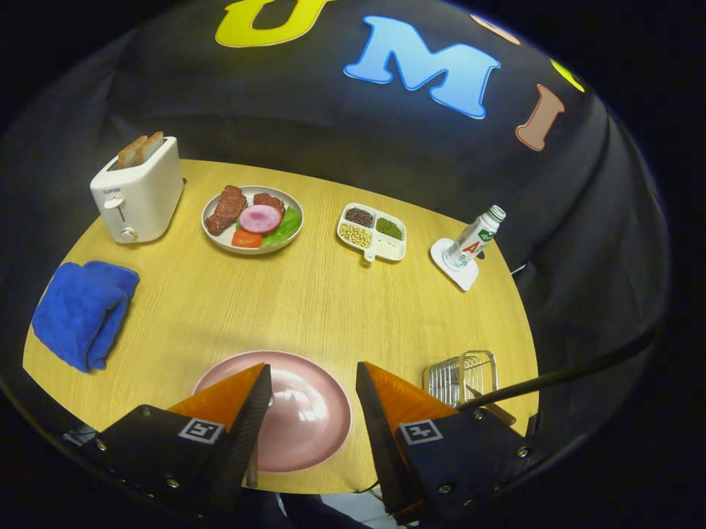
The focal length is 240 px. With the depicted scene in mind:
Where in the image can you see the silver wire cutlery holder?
(462, 375)

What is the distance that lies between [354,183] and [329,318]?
0.450 metres

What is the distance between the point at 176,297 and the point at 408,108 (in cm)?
64.8

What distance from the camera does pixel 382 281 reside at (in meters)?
0.465

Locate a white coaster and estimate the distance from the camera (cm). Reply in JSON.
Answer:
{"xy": [464, 278], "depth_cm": 54.9}

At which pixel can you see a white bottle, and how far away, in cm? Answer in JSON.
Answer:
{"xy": [475, 238], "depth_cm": 48.9}

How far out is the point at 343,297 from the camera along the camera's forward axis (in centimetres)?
40.8

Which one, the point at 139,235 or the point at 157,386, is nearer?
the point at 157,386

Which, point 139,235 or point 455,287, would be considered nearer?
point 139,235

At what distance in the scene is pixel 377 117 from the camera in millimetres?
469

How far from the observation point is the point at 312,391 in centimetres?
26.6

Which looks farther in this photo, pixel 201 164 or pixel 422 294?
pixel 201 164

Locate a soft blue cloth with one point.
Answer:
(83, 312)

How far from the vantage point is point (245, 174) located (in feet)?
1.851

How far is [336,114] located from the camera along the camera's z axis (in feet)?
1.516

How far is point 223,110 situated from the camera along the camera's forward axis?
1.362 feet

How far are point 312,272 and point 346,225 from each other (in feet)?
0.548

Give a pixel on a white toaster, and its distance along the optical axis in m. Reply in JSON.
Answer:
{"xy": [137, 194], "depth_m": 0.229}

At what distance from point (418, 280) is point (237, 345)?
379 millimetres

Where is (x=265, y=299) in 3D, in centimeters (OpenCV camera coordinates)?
(-13.4, 6.2, 35.3)

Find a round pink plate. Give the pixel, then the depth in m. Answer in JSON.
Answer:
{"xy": [300, 426], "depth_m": 0.226}

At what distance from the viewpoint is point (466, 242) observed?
1.670 ft

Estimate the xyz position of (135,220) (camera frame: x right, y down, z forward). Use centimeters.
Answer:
(-34.5, -9.0, 26.5)
